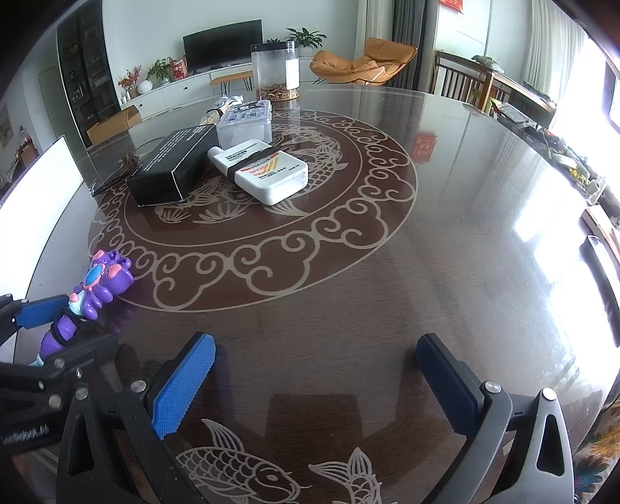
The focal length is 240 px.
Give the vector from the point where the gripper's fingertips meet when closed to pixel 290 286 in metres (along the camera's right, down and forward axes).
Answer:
(-0.015, -0.024, 0.015)

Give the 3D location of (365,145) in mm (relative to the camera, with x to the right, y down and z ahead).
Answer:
(61, -143, 254)

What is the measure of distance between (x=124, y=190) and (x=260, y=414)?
297 mm

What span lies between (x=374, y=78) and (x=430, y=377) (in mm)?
2266

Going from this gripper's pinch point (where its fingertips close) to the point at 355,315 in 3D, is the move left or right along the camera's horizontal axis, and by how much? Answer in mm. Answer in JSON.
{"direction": "right", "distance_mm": 23}

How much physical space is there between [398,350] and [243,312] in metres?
0.090

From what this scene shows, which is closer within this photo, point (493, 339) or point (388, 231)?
point (493, 339)

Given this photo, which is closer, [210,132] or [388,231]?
[388,231]

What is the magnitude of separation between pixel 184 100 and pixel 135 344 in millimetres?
3379

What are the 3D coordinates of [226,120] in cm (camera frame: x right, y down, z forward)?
(-10.2, -17.0, 22.9)

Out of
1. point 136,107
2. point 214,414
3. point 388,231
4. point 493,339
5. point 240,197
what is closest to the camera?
point 214,414

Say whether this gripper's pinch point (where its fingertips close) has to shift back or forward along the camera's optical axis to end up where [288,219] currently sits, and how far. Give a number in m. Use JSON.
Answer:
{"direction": "forward", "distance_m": 0.049}

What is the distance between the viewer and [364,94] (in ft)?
1.389

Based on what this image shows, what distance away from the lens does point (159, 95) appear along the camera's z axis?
201.7 cm

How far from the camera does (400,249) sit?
0.161m

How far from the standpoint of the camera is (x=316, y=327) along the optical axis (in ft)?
0.423

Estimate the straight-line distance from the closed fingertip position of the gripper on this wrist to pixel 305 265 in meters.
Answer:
0.044

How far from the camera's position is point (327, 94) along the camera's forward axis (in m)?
0.404

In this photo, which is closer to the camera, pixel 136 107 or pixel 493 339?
pixel 493 339

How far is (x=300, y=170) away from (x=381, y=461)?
20.5 cm

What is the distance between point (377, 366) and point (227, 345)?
8.2cm

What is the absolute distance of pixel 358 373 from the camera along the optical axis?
11.3 cm

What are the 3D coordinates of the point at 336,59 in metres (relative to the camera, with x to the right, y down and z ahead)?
(0.232, -2.038, 1.712)

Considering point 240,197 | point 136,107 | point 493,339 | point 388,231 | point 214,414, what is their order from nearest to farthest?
1. point 214,414
2. point 493,339
3. point 388,231
4. point 240,197
5. point 136,107

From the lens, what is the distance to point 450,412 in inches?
2.78

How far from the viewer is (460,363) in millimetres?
81

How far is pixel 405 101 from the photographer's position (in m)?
0.412
